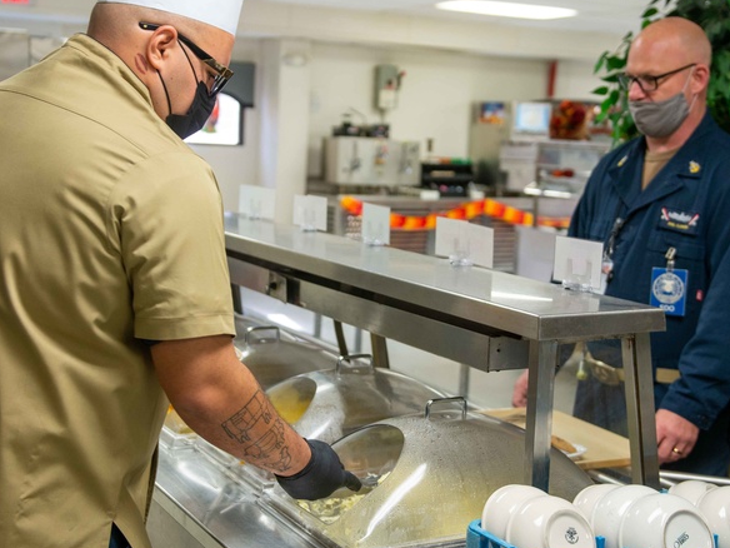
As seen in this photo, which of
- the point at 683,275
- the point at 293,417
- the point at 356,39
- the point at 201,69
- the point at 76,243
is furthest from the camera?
the point at 356,39

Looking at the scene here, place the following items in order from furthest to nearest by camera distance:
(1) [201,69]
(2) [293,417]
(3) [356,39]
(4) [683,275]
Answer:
(3) [356,39] > (4) [683,275] > (2) [293,417] > (1) [201,69]

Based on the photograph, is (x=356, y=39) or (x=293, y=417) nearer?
(x=293, y=417)

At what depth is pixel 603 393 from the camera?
2.55 meters

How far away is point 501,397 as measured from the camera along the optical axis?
567cm

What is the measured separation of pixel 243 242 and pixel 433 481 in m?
0.96

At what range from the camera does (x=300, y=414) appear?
2.08m

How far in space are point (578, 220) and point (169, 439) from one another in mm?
1482

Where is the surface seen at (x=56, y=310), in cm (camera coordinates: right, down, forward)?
(-39, 5, 127)

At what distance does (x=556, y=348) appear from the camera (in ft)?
5.26

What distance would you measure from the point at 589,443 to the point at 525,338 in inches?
30.2

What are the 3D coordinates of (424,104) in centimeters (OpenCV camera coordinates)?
(66, -189, 1120)

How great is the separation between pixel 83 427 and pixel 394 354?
554 cm

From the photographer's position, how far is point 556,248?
192 cm

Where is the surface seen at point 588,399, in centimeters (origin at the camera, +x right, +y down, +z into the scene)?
(58, 33, 263)

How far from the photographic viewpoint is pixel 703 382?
7.75 ft

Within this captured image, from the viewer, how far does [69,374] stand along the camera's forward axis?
4.21 ft

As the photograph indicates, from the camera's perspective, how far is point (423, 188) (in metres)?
10.6

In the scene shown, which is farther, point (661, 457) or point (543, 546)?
point (661, 457)

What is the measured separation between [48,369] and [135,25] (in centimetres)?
51

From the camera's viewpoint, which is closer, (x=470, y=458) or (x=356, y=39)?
(x=470, y=458)

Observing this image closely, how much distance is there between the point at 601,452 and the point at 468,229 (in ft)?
1.92

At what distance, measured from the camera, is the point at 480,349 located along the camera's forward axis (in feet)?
5.41
